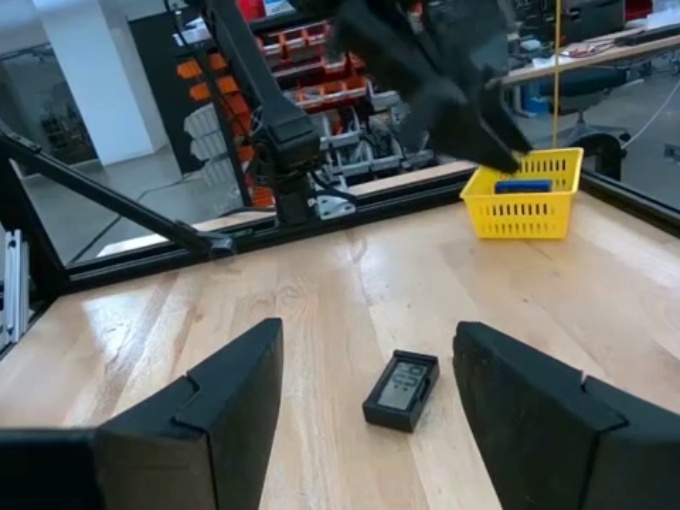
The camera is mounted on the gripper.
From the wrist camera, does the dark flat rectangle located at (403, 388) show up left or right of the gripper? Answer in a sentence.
It's right for the dark flat rectangle located at (403, 388).
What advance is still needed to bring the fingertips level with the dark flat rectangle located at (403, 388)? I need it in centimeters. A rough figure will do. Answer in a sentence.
I'd say 17 cm.
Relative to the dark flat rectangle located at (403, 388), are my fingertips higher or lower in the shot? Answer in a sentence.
In the shot, the fingertips appear higher than the dark flat rectangle located at (403, 388).
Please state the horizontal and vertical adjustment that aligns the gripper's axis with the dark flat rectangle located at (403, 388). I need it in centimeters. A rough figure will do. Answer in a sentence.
Aligning the claw with the dark flat rectangle located at (403, 388) in the end effector's frame takes 5 cm to the right and 14 cm down.
